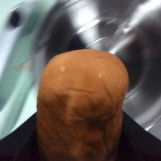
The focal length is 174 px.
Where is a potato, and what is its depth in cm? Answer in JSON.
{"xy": [81, 103], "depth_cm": 7.6}
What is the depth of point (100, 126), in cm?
7.6
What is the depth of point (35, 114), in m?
0.102
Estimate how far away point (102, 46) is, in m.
0.237
